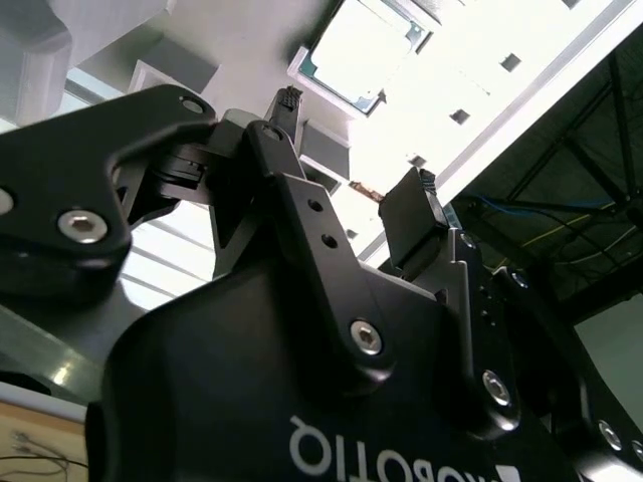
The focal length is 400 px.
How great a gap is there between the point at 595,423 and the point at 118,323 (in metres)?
0.10

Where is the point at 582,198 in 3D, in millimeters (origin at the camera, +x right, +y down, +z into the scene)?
(834, -131, 1251)

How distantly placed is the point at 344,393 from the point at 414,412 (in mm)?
15

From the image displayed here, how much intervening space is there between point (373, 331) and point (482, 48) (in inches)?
8.49

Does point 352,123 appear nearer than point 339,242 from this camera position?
No

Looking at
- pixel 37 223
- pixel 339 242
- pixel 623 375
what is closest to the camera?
pixel 37 223

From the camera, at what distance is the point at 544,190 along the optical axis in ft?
4.05

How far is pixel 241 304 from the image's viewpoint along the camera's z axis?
7.2cm

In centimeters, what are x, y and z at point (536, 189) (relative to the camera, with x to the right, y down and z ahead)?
(67.5, -15.7, 123.3)

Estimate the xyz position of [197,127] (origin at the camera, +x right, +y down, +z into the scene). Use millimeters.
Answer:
(-32, -29, 104)

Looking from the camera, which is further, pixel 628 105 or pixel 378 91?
pixel 628 105

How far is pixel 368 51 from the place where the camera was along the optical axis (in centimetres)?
21.3

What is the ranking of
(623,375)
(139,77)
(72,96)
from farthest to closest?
(623,375) > (72,96) > (139,77)

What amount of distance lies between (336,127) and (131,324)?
21.5 cm

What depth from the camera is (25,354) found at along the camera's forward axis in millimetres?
61

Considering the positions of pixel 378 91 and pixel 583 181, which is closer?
pixel 378 91

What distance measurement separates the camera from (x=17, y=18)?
0.09 m

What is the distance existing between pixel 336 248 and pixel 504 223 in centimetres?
139.6

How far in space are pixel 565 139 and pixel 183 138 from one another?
1.26m

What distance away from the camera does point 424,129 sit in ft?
0.86

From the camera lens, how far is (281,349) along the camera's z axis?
0.07m

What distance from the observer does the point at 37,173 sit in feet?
0.22

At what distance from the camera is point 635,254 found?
1410 mm
